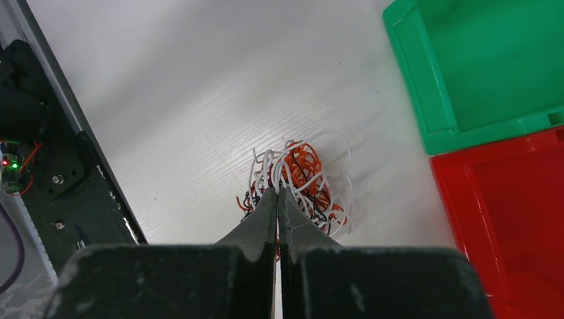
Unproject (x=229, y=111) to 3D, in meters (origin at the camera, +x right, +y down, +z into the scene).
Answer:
(-0.051, -0.050, 0.289)

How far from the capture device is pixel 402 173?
0.815 feet

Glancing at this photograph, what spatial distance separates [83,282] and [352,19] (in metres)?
0.284

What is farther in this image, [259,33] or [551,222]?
[259,33]

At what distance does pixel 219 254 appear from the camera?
33mm

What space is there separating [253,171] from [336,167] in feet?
0.257

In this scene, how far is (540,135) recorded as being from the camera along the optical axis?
0.518 ft

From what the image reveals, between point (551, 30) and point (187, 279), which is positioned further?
point (551, 30)

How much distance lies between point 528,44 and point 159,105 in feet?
1.113

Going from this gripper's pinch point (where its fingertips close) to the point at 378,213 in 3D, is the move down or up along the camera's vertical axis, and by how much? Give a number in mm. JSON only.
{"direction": "down", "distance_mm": 30}

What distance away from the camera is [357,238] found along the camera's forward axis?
0.841 feet

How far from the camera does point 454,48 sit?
0.238 metres

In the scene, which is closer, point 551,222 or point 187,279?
point 187,279

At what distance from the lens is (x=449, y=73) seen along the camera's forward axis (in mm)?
239

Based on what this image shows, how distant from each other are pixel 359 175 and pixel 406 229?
6.0 centimetres

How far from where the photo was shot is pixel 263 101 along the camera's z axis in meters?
0.281

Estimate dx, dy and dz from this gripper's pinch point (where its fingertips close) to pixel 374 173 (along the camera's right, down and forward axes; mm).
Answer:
(85, -5, 104)

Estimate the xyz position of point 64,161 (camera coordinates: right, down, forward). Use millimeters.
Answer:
(-246, 1, 325)

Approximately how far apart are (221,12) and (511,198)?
31.2 centimetres

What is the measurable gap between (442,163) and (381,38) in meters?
0.124

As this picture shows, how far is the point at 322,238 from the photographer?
0.083m

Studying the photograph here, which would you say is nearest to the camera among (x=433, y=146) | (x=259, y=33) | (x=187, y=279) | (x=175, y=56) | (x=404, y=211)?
(x=187, y=279)

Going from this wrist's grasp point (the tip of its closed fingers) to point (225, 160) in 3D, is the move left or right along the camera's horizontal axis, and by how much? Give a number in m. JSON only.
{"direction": "left", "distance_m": 0.054}

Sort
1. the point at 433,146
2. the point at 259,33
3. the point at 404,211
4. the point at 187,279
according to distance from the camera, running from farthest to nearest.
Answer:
1. the point at 259,33
2. the point at 404,211
3. the point at 433,146
4. the point at 187,279

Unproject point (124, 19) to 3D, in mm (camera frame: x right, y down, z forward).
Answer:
(-177, -160, 324)

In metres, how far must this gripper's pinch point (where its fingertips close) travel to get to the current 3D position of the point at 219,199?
0.155

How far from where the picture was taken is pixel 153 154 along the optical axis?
0.311 metres
